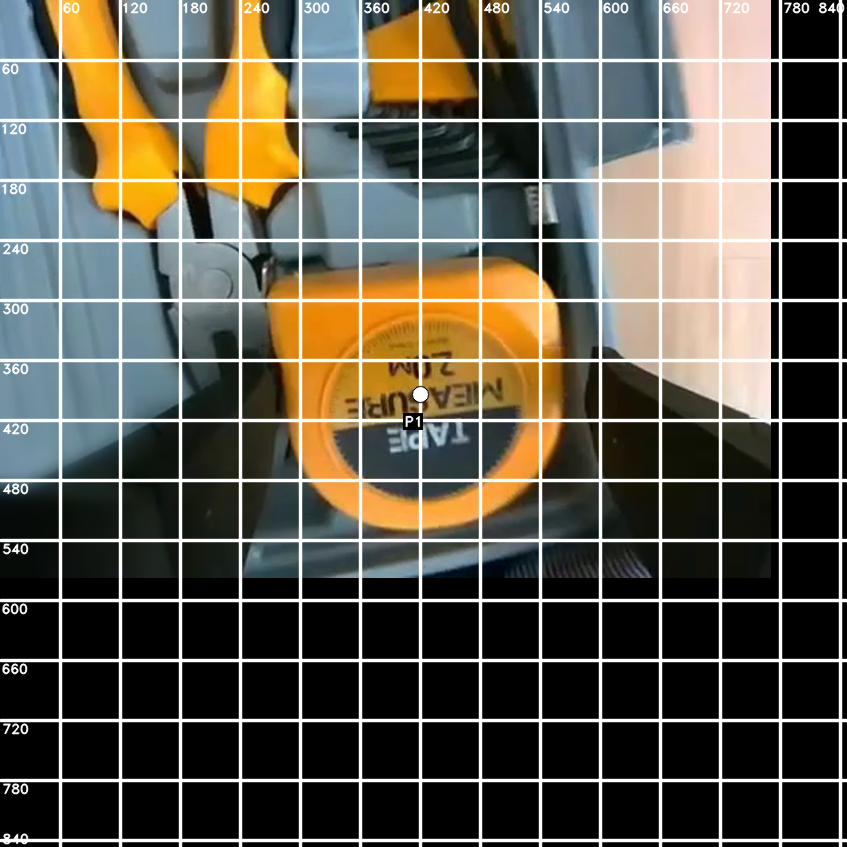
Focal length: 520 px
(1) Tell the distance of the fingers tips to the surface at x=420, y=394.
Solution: 1.0 cm
